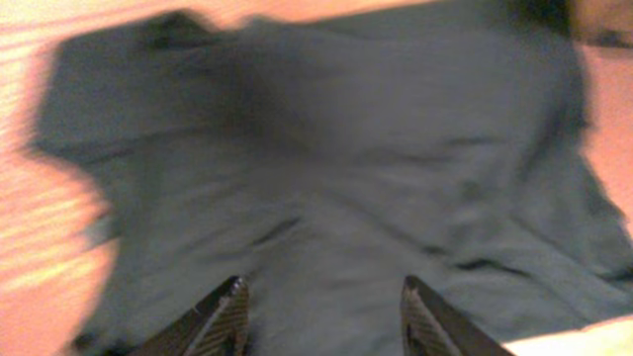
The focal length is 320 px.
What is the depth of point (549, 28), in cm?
31.8
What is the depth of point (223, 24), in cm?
29.3
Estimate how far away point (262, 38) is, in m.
0.294
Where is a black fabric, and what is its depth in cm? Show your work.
Location: (326, 157)
Opposite edges: (103, 191), (588, 170)
Size in the image = √((588 − 103)² + (191 − 170)²) = 485 px
Physical size ≈ 43.6 cm
Distance from the camera = focal length × physical size ÷ size in the image = 320 × 43.6 ÷ 485 = 28.8 cm
